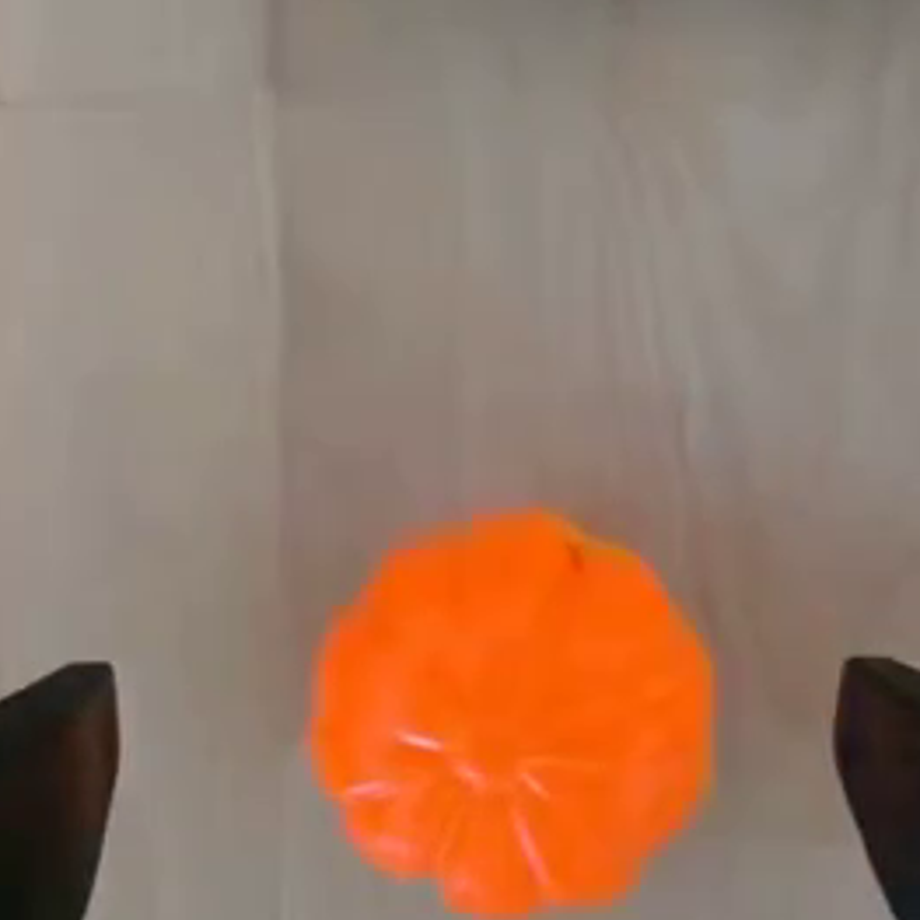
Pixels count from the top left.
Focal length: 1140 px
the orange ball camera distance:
13.2 centimeters
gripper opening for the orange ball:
4.9 centimeters
